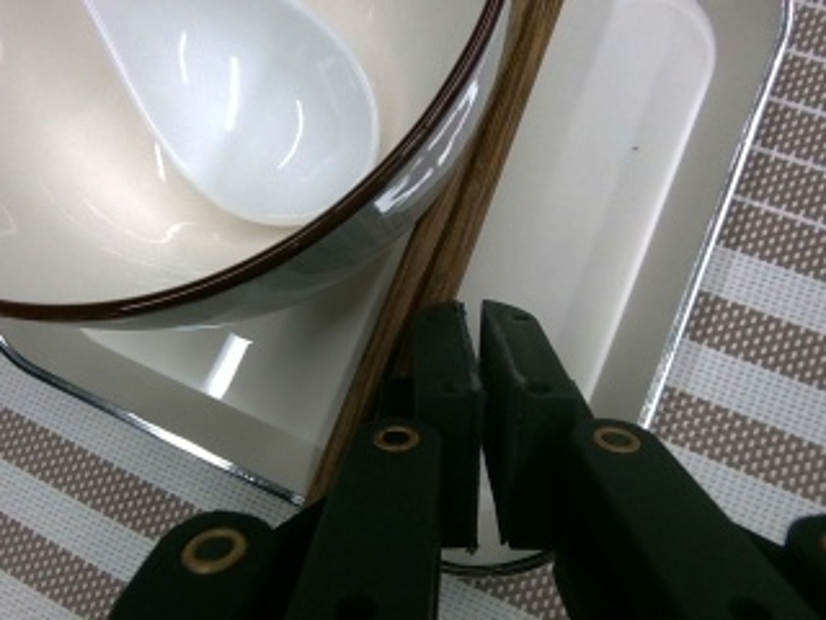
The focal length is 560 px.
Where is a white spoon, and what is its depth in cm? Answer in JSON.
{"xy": [249, 117], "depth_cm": 11.6}
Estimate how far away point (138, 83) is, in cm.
11.1
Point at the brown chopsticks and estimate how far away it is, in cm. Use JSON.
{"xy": [455, 246], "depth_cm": 10.8}
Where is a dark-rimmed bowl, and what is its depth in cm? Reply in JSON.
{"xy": [6, 156], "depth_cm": 10.5}
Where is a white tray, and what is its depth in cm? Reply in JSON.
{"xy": [633, 169], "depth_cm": 13.1}
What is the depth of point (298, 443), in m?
0.13
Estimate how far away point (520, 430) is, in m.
0.07
